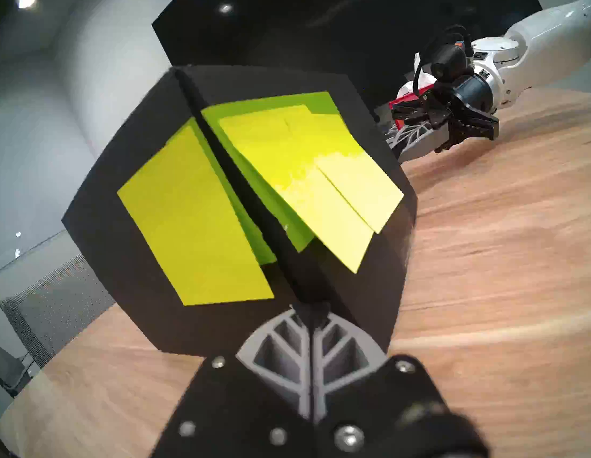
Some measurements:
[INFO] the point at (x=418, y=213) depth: 25.4 cm
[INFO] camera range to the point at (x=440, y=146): 30.5 cm
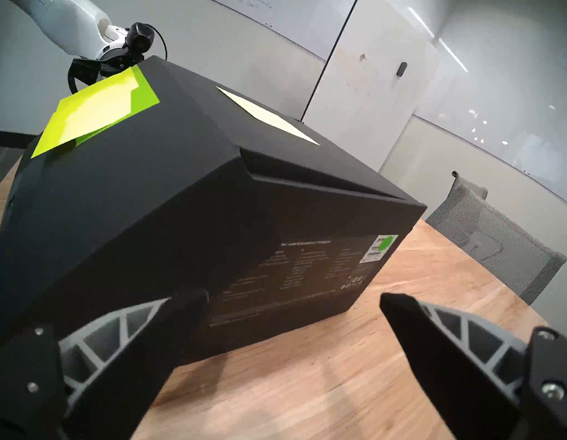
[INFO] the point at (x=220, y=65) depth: 180.4 cm
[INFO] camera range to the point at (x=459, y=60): 231.9 cm
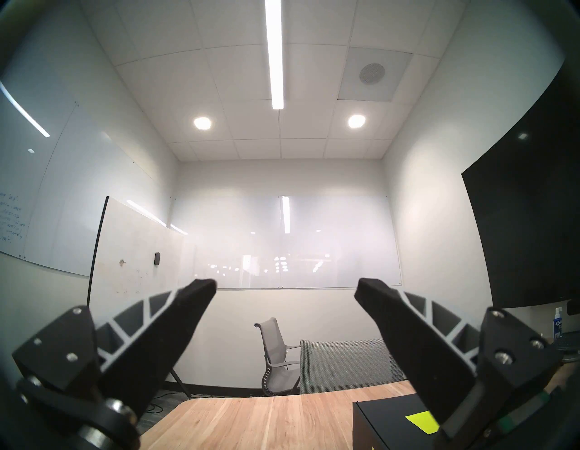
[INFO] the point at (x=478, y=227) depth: 130.2 cm
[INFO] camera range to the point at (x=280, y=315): 247.0 cm
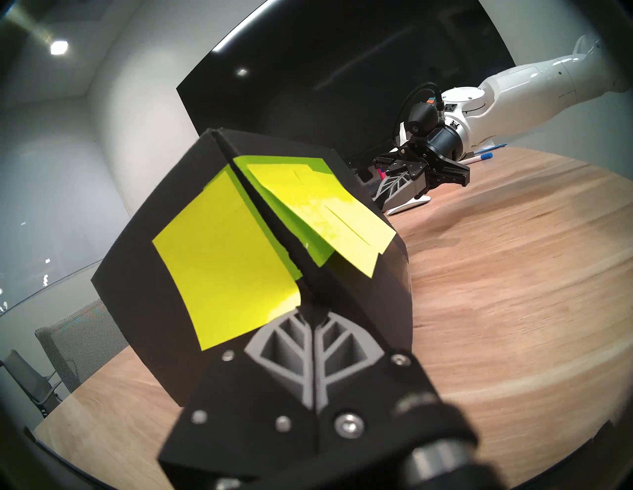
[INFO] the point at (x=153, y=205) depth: 12.8 cm
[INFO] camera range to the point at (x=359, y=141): 113.8 cm
